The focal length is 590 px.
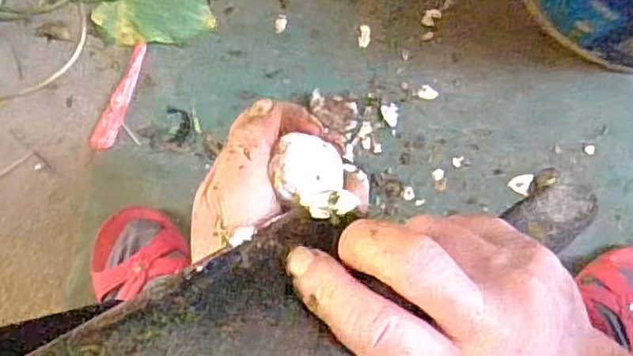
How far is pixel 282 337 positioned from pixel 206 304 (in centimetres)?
2.7

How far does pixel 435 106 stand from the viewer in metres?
0.539

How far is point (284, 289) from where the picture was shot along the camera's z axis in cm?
20.7

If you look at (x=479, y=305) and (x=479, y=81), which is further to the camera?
(x=479, y=81)

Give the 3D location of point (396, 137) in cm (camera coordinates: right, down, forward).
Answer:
(7.2, -3.7, 53.5)

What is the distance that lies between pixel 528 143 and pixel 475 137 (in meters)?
0.048

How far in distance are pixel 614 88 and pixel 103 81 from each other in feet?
1.531

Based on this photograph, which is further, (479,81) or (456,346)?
(479,81)

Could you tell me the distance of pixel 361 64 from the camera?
0.547 m

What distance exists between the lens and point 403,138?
21.07 inches

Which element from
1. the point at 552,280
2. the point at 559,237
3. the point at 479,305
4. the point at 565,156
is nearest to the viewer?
the point at 479,305

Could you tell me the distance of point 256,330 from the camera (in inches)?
7.67

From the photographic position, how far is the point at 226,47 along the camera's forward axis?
549 mm

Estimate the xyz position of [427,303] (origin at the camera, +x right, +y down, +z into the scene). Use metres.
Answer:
(0.034, 0.038, 0.182)

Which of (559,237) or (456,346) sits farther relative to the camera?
(559,237)

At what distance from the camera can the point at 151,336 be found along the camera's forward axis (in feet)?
0.601

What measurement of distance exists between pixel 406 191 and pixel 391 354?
354 millimetres

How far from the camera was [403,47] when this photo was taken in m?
0.546

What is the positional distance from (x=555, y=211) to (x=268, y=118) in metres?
0.135

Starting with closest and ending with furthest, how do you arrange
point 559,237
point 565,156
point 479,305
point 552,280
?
point 479,305 < point 552,280 < point 559,237 < point 565,156

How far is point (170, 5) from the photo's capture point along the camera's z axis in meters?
0.547

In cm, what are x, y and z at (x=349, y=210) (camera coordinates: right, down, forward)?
(1.3, 1.3, 23.8)

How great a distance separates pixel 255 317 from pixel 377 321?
0.136 feet
